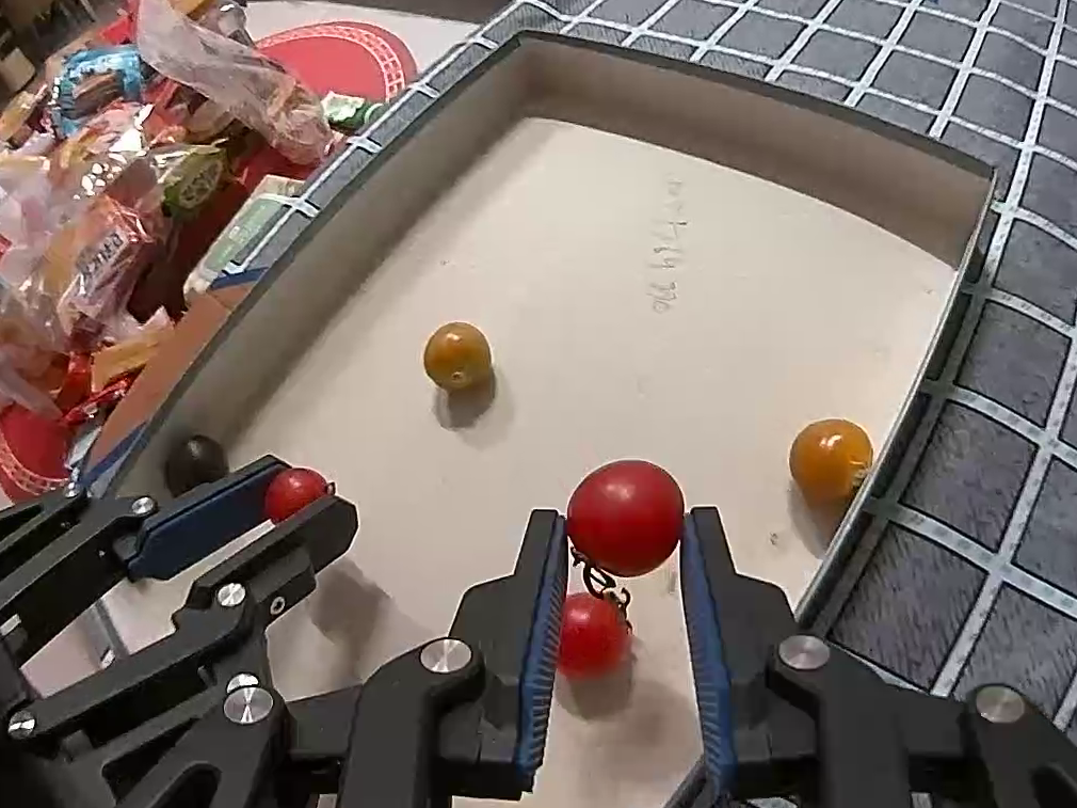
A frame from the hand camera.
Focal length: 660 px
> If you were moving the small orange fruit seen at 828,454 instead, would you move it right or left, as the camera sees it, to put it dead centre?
left
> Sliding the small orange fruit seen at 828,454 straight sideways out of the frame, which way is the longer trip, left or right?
left
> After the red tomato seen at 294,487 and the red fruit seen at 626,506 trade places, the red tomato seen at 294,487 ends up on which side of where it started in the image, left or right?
right
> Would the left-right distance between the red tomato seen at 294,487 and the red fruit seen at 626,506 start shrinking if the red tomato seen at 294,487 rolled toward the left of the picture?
no
